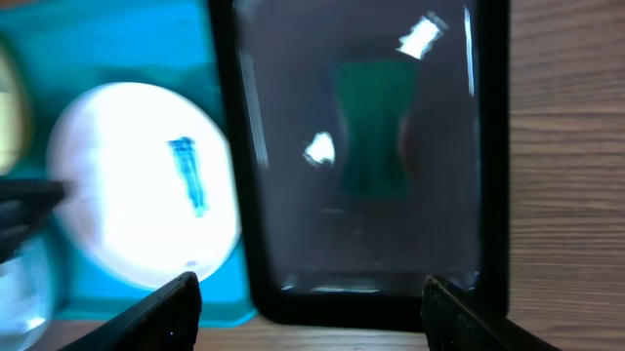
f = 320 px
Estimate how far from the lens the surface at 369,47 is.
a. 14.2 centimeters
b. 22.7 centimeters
b
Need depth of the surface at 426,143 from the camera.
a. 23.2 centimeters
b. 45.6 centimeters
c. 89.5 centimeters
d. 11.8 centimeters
a
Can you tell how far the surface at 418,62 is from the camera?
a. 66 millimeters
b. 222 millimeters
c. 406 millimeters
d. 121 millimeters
b
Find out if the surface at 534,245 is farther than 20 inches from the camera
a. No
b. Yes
a
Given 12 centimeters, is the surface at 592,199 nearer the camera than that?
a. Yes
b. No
b
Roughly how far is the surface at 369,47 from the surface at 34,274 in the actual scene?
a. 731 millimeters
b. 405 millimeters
b
